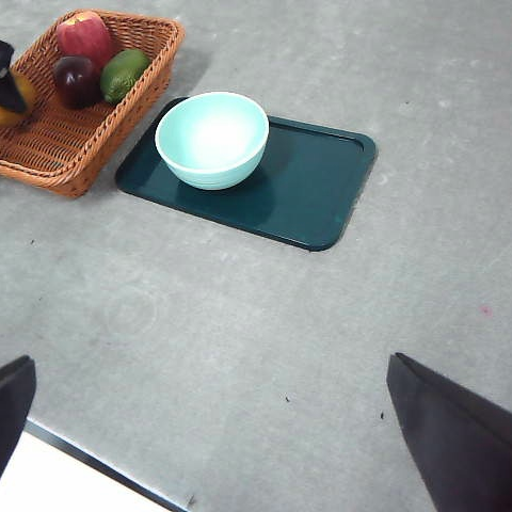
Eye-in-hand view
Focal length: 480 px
With respect to the fingers, the plate @ (308, 181) is located on the right.
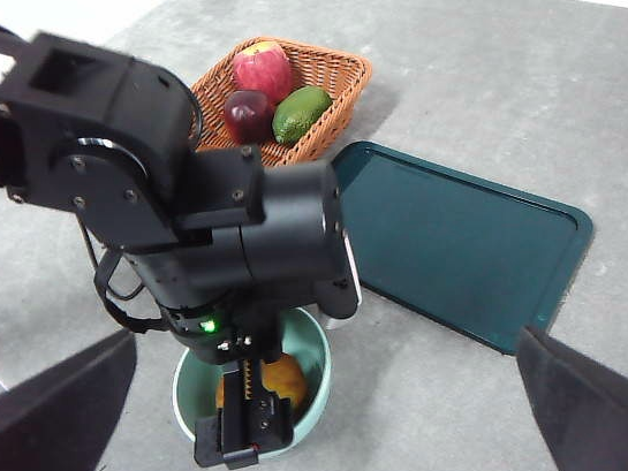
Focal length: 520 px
With respect to the fingers, the orange-brown fruit @ (284, 380) is located on the left.
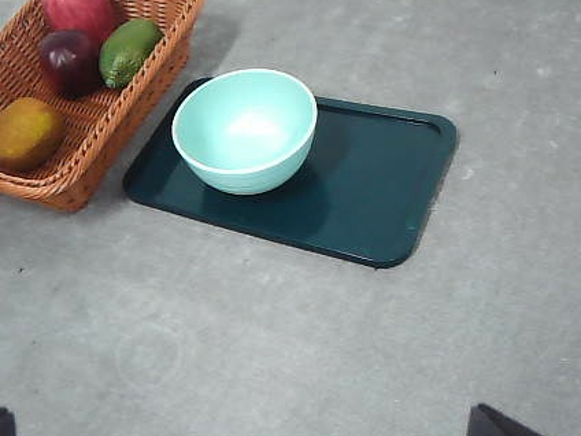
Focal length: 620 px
With respect to the fingers, the dark plate @ (373, 187) is located on the right.
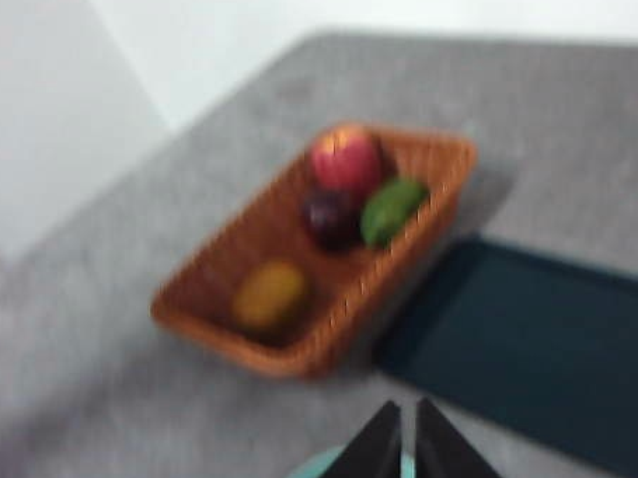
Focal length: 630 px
With respect to the fingers, the small orange-brown fruit @ (271, 295) is located on the left.
